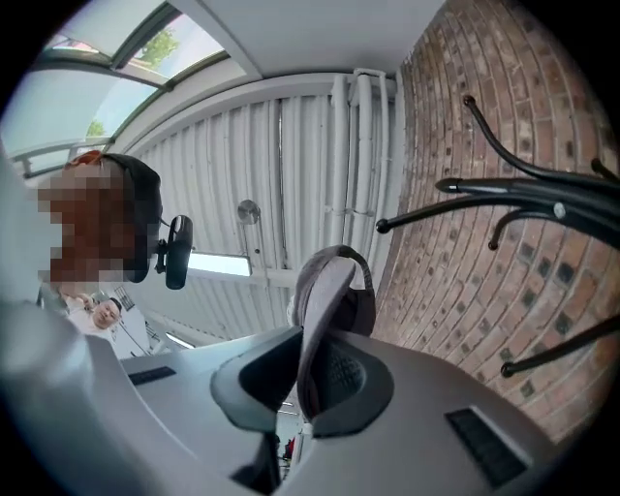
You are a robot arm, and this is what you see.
Measure the point at [184, 306] to the point at [340, 212], straight line.
Options: 17.694 m | 8.101 m | 3.709 m | 38.647 m
3.709 m
In three-dimensional space, how far apart are the point at [288, 151] and the point at [377, 175]?
Options: 0.432 m | 0.856 m
0.856 m
How far from the camera would you say the point at [187, 235] is?
Options: 0.165 m | 0.100 m
0.165 m
Along the viewing direction, how far away is the point at [184, 306]?
Options: 4.365 m | 2.572 m | 12.574 m | 7.408 m
2.572 m
What is the depth value of the point at [377, 175]?
Options: 4.224 m | 1.955 m | 9.128 m | 0.905 m
0.905 m
How far away from the viewer does the point at [340, 212] sit?
Options: 1.015 m | 0.477 m
1.015 m
